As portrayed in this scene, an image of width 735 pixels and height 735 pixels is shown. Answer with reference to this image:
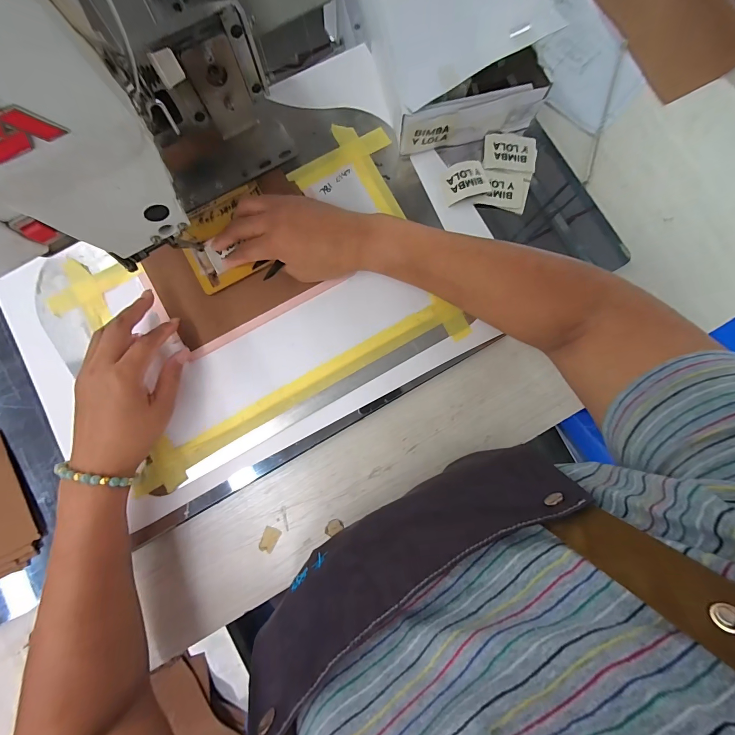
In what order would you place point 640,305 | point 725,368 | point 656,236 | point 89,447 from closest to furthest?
point 725,368 < point 640,305 < point 89,447 < point 656,236

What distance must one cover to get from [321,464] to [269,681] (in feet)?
0.569

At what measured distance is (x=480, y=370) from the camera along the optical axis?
0.372 metres

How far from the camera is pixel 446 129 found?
34.6cm

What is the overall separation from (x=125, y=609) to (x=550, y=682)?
0.337m

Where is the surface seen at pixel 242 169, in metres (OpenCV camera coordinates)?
(-0.136, -0.216, 0.354)

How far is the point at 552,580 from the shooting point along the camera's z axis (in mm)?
180

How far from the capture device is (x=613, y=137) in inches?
15.57

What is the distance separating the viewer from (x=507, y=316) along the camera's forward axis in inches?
11.72

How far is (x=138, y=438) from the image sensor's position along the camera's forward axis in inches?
11.30

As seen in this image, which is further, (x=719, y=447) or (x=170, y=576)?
(x=170, y=576)

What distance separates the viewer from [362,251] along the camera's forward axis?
12.14 inches

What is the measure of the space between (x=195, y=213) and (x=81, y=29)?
7.02 inches

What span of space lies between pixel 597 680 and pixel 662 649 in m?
0.032

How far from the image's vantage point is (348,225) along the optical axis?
30.4 centimetres

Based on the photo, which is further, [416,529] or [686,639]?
[416,529]

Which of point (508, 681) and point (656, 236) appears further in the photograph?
point (656, 236)

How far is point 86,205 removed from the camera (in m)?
0.219

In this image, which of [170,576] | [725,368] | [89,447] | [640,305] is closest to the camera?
[725,368]

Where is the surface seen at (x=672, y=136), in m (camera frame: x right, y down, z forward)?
(0.383, -0.290, 0.407)

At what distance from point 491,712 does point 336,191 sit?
433 mm

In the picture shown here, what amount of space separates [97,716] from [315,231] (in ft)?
1.424

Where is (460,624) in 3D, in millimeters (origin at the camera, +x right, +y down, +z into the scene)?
(53, 146, 184)
